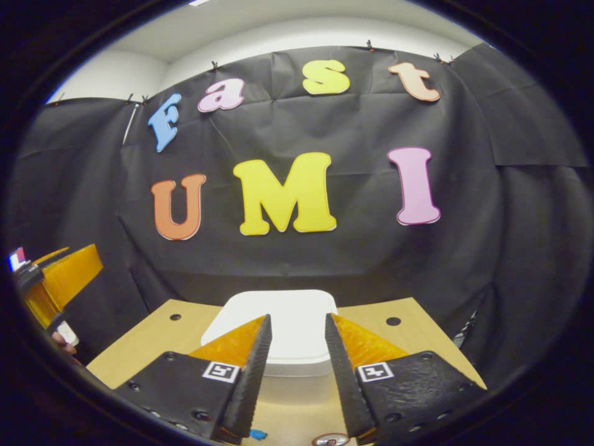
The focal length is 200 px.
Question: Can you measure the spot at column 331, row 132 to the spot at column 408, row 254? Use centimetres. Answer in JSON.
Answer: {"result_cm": 56.6}

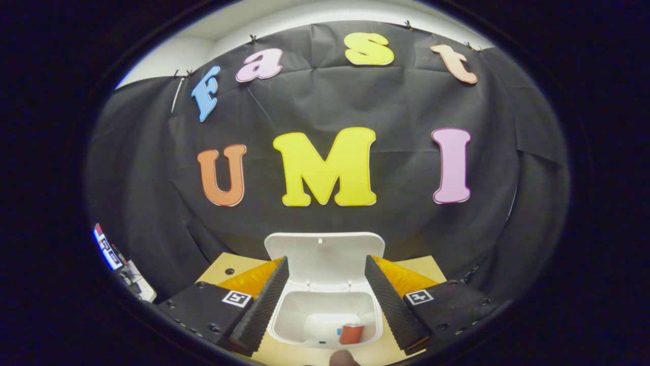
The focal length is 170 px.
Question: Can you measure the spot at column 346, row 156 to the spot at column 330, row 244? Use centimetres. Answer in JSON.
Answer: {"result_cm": 37.1}

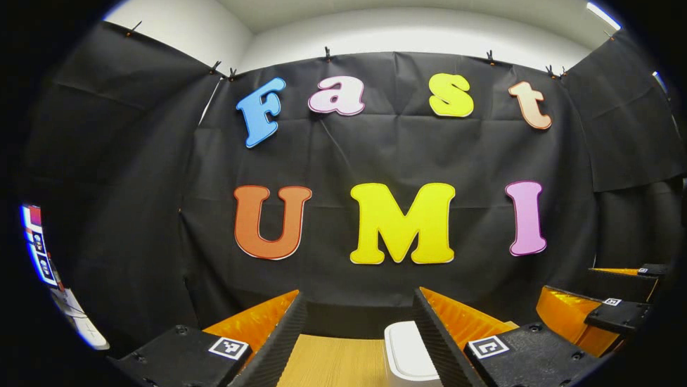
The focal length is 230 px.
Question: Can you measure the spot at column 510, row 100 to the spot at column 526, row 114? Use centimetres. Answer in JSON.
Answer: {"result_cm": 9.6}

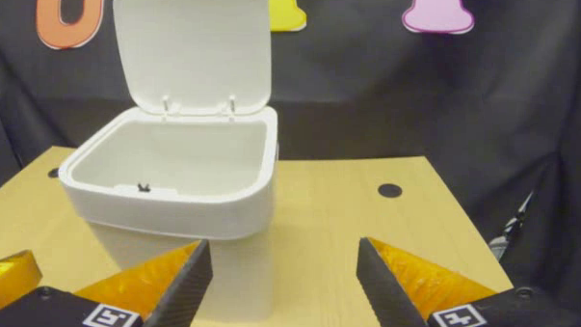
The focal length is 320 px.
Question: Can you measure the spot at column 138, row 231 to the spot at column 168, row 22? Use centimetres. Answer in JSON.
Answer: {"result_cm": 25.6}

